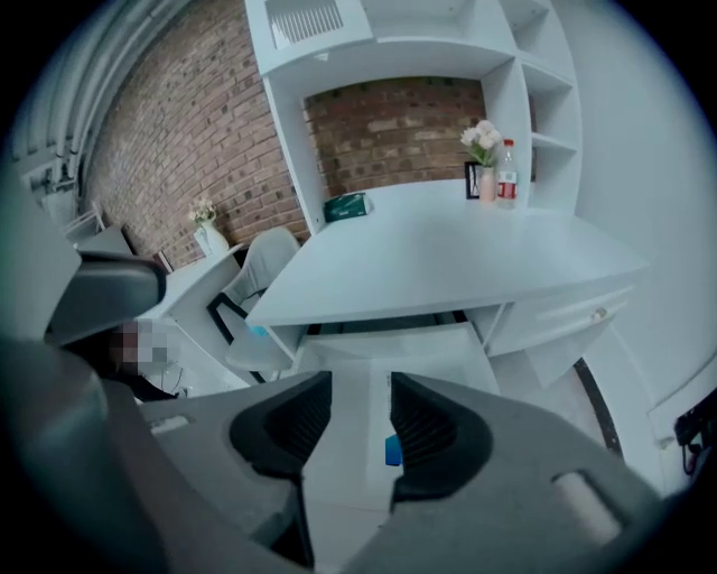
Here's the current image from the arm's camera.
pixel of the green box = (346,205)
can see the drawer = yes
